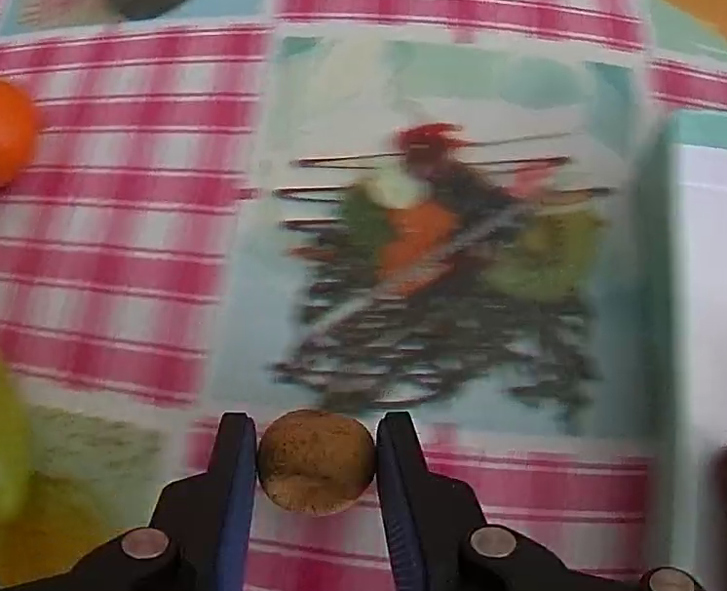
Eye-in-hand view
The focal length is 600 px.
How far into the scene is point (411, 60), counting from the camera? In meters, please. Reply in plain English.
The distance from the camera to point (411, 60) is 0.171 m.
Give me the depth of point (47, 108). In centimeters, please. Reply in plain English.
From the viewpoint of this photo, point (47, 108) is 17.5 cm away.
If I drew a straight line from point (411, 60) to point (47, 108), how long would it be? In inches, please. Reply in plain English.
The 3D distance between point (411, 60) and point (47, 108) comes to 4.8 in.
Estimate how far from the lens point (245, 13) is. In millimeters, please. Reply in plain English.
Relative to the camera, point (245, 13) sits at a depth of 181 mm.
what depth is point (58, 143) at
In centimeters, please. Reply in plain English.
Seen from the camera, point (58, 143) lies at a depth of 17.0 cm.
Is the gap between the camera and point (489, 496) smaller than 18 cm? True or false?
true
